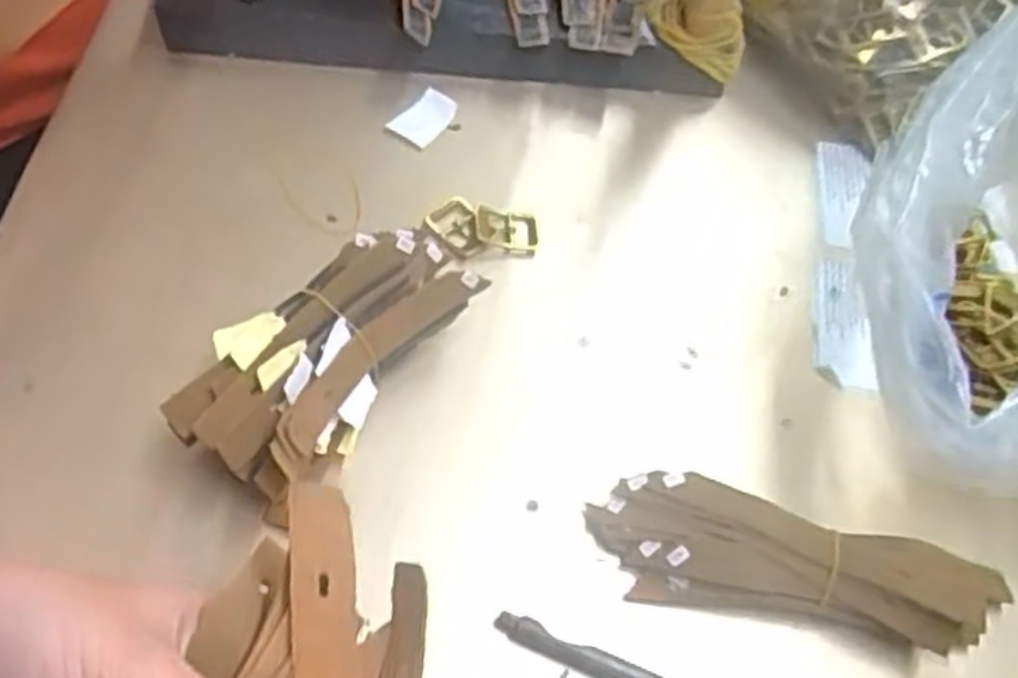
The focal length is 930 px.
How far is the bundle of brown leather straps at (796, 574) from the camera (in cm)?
36.2
